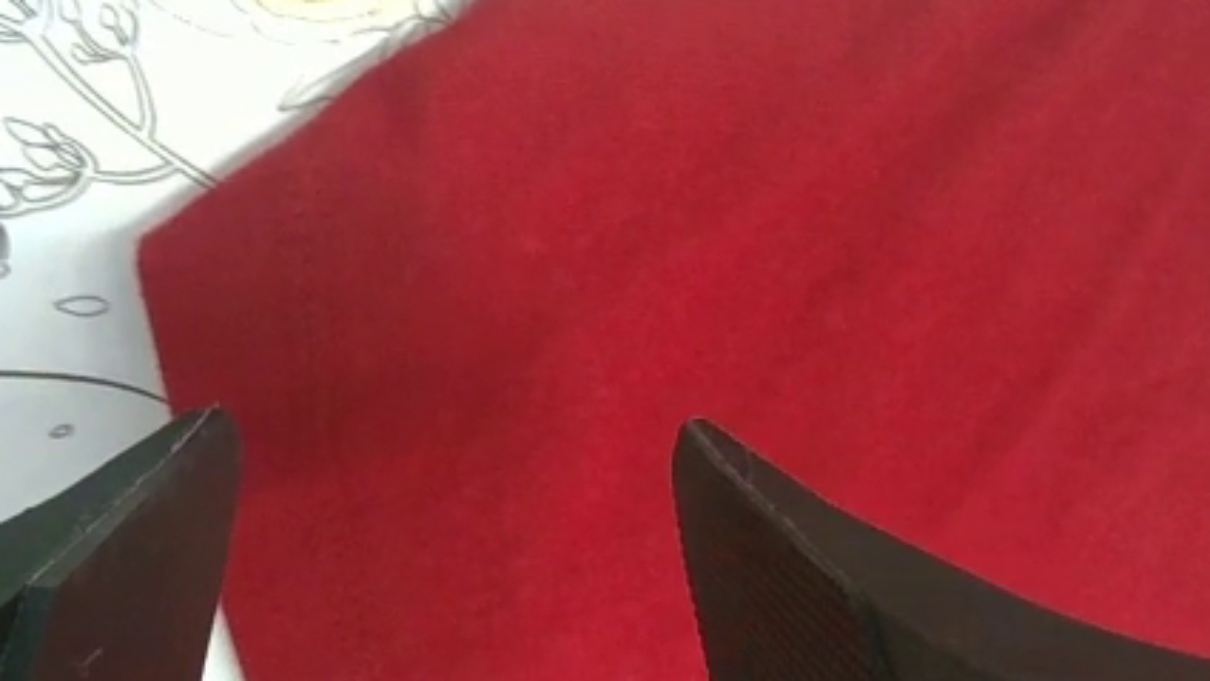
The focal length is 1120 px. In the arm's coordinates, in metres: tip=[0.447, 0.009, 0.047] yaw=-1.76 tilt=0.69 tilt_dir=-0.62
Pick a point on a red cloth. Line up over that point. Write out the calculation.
Red cloth: at (938, 149)
Where the gripper would land: (382, 366)
Offset right in the picture ≈ 0.102 m
Offset up in the picture ≈ 0.032 m
Picture right, in the arm's axes = (cos(yaw), sin(yaw)) = (cos(-1.76), sin(-1.76)) = (-0.188, -0.982)
Picture up, in the arm's axes = (-sin(yaw), cos(yaw)) = (0.982, -0.188)
Move = offset right · picture right + offset up · picture up = 0.102 · (-0.188, -0.982) + 0.032 · (0.982, -0.188) = (0.012, -0.106) m
Goal = tip + move = (0.447, 0.009) + (0.012, -0.106) = (0.459, -0.097) m
Length of the move = √(0.012² + (-0.106)²) = 0.107 m
Already lined up (within 0.02 m)? 0.107 ≥ 0.02, so no
